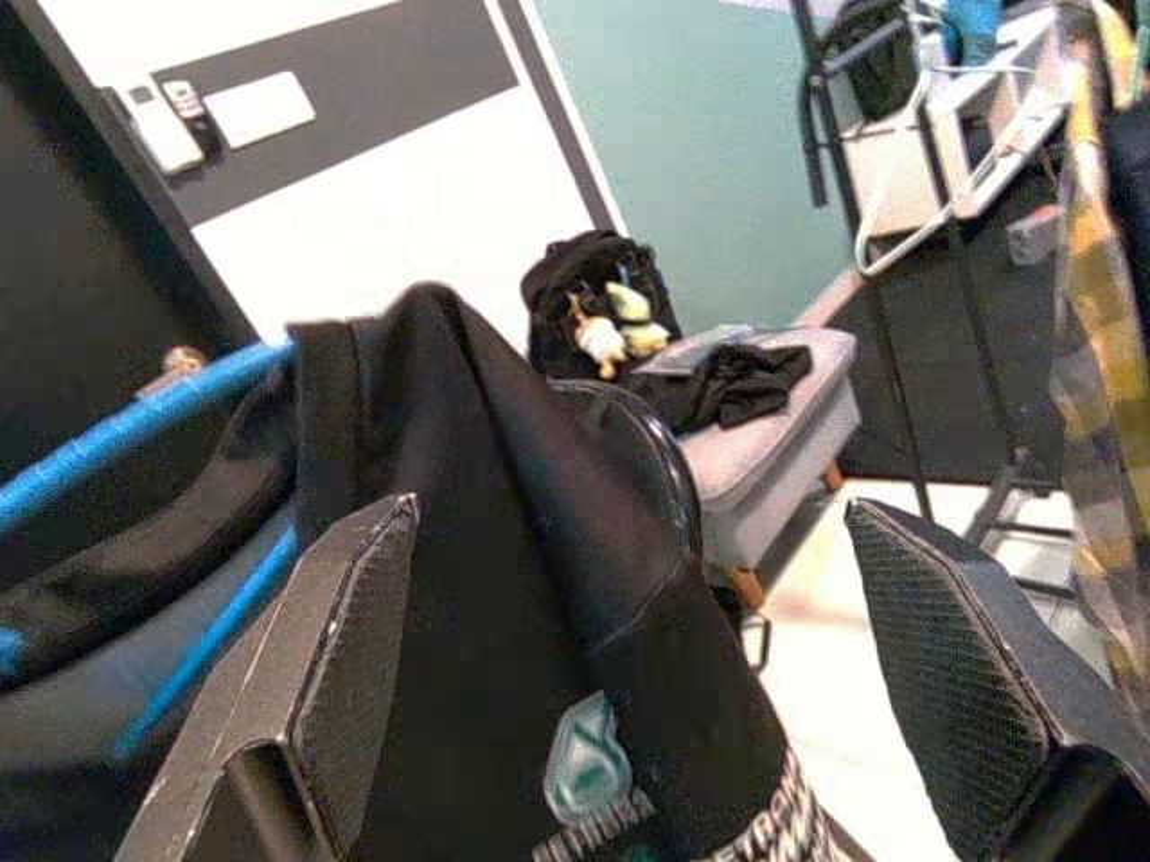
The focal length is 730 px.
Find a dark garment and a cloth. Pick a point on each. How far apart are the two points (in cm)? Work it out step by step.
Dark garment: pixel (744, 381), depth ≈ 115.3 cm
Cloth: pixel (1100, 376), depth ≈ 51.4 cm
Offset across the image ≈ 10.6 cm
Depth offset = 115.3 - 51.4 = 63.9 cm
Distance = √(offset across the image² + depth offset²) = √(10.6² + 63.9²) = 64.8 cm
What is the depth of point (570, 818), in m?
0.297
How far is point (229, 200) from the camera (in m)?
1.114
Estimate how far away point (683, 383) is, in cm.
114.9
